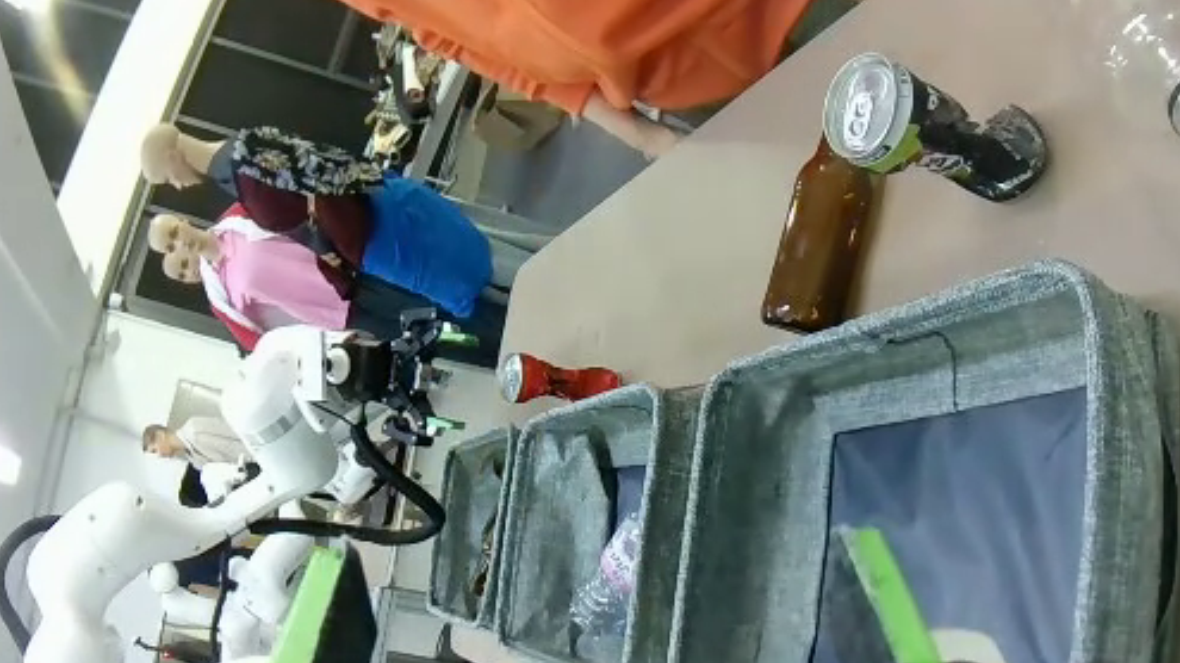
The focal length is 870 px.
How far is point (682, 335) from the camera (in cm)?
79.2
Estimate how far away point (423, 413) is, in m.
0.945
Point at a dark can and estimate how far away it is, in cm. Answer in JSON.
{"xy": [890, 122], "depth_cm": 38.9}
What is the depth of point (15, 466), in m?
4.109
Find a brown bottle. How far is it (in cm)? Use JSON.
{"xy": [821, 246], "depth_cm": 55.9}
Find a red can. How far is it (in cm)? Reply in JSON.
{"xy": [530, 378], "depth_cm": 85.4}
